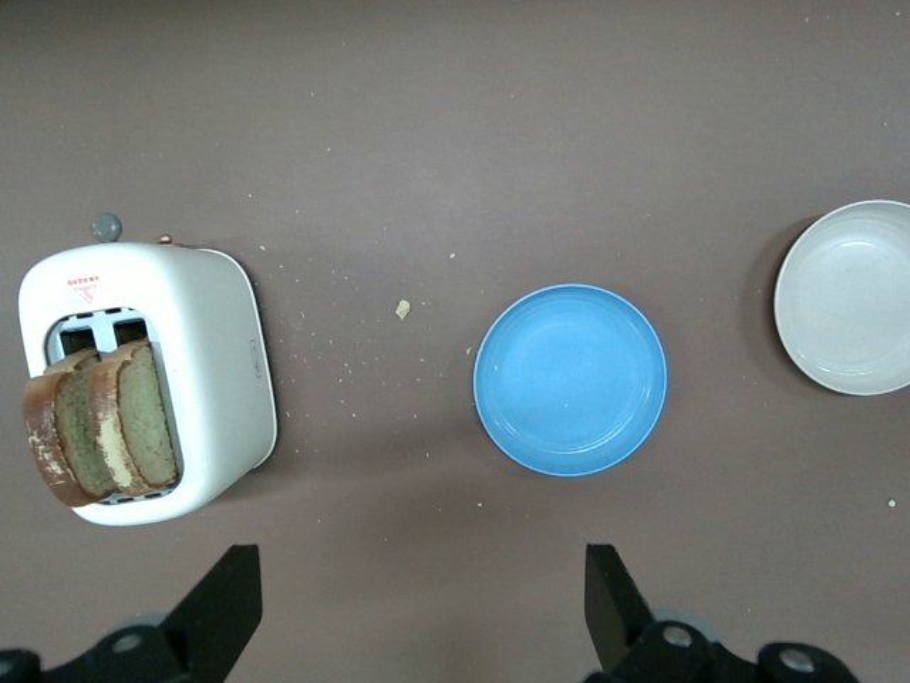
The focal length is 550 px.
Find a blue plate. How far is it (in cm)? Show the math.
Position in the image: (570, 369)
Endpoints: (474, 380), (666, 380)
Span in pixels = 666 - 474 = 192 px
Actual span ~ 19.8 cm
Distance from the camera = focal length * actual span / span in pixels = 550 * 19.8 / 192 = 56.7 cm
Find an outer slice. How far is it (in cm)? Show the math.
Position in the image: (54, 399)
Endpoints: (57, 362), (76, 505)
Span in pixels = sqrt((76 - 57)**2 + (505 - 362)**2) = 144 px
Actual span ~ 10.1 cm
Distance from the camera = focal length * actual span / span in pixels = 550 * 10.1 / 144 = 38.6 cm
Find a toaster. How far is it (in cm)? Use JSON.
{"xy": [108, 295], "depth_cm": 41.2}
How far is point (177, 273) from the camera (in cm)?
42.8
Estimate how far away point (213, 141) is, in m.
0.56
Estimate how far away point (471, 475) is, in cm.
59.4
